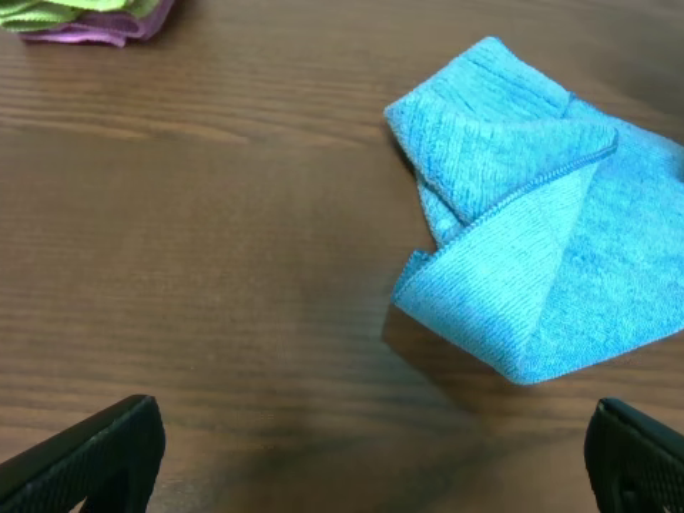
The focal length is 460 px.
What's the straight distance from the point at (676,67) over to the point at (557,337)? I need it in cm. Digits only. 32.6
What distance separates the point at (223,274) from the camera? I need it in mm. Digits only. 240
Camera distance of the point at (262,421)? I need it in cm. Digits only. 19.9
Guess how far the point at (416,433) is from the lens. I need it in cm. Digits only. 19.7
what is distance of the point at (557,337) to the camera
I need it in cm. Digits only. 21.5
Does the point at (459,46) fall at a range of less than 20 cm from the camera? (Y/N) N
